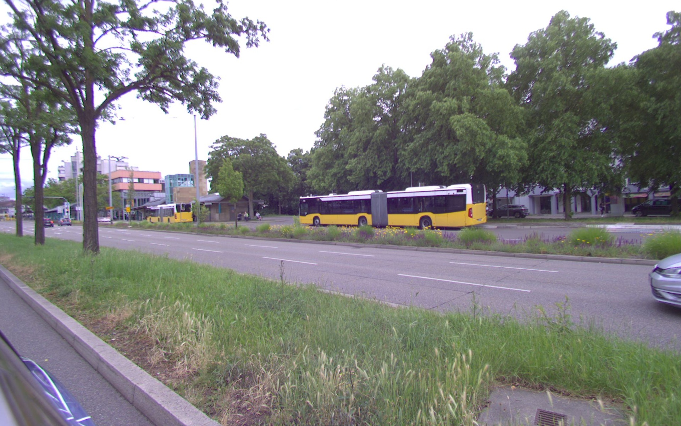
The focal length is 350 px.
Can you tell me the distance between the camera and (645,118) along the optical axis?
80.6 feet

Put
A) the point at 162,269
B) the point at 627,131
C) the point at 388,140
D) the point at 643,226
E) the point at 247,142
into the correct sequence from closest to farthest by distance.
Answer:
the point at 162,269 < the point at 643,226 < the point at 627,131 < the point at 388,140 < the point at 247,142

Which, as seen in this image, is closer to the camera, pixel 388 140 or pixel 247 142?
pixel 388 140

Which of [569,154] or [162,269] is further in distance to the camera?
[569,154]

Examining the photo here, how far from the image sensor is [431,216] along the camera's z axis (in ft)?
81.8

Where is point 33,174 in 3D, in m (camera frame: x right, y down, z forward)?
(-14.50, -1.72, 16.99)

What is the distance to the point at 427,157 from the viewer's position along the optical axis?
2759 centimetres

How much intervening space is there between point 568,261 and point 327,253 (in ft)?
27.6

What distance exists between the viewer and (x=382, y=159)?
32339 mm

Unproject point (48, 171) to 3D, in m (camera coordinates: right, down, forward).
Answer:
(-14.03, -1.91, 17.29)

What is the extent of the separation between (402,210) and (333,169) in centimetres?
1336

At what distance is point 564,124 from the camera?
81.7 ft

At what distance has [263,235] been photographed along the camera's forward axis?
24.7 metres

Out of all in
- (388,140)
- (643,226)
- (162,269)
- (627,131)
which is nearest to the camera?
(162,269)

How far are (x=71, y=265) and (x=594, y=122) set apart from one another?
30.8m

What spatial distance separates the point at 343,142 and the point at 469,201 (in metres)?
16.4

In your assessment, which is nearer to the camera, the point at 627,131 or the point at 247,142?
the point at 627,131

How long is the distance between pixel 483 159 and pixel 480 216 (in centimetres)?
494

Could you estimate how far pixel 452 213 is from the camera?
23.9 meters

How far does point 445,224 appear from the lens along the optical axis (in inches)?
954

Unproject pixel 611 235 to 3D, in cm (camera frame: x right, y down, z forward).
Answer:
(915, 77, 1172)

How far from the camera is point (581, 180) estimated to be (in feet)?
81.8

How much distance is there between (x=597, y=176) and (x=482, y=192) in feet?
26.6
